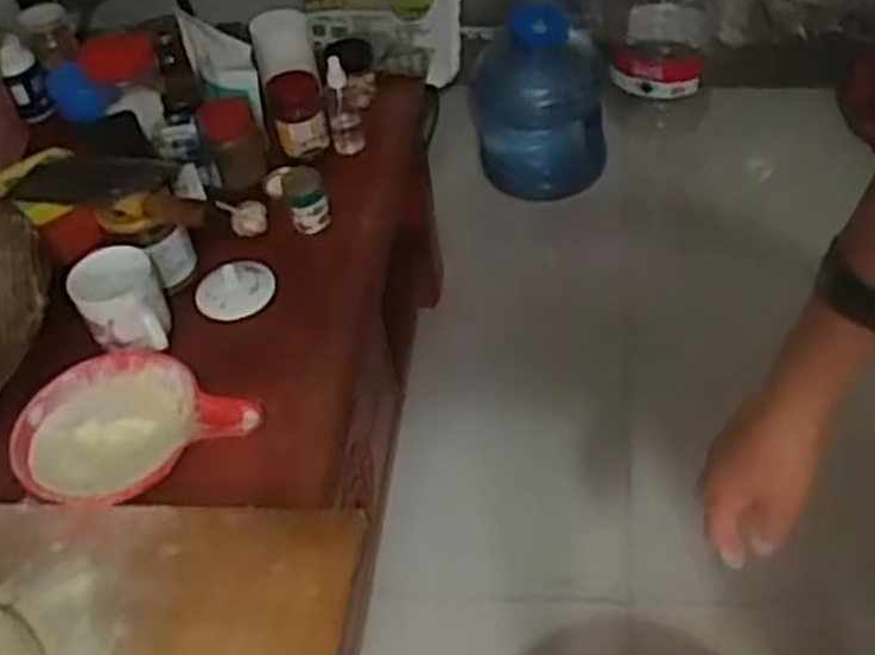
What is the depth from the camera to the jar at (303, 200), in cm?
113.6
